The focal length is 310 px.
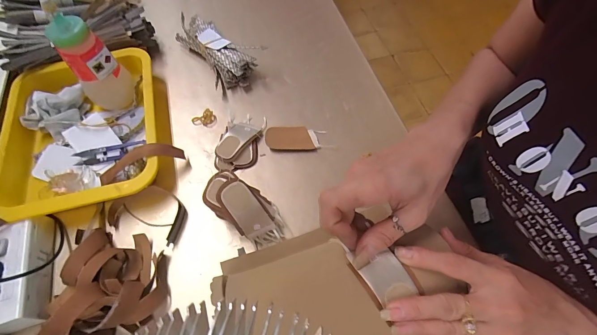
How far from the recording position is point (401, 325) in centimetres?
23.1

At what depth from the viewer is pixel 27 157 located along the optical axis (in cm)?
42.2

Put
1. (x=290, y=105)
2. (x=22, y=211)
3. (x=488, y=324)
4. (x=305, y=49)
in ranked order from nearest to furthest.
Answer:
(x=488, y=324) < (x=22, y=211) < (x=290, y=105) < (x=305, y=49)

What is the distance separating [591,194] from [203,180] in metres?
0.39

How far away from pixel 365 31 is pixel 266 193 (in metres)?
1.51

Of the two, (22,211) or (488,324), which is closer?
(488,324)

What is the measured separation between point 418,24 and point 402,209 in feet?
5.81

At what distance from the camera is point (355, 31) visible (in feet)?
5.38

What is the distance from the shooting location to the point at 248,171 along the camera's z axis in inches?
16.60

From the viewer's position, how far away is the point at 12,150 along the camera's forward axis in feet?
1.34

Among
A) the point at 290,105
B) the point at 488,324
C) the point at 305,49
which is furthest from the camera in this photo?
the point at 305,49

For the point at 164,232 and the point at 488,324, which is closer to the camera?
the point at 488,324

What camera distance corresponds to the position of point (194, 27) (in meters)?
0.51

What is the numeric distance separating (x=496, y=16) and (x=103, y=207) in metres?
2.13

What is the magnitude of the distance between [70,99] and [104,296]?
29.8cm

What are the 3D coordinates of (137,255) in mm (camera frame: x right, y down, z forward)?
(-189, 103, 365)

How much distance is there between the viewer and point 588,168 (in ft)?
0.67

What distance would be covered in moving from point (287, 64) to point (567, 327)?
1.496 ft

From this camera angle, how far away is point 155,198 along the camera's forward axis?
411 mm

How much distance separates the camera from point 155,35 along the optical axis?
0.55 meters

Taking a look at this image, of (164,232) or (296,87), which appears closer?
(164,232)

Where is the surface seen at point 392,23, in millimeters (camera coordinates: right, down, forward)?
(519, -796, 1713)

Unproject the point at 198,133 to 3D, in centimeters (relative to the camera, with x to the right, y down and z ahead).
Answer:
(-14.6, -5.0, 45.4)
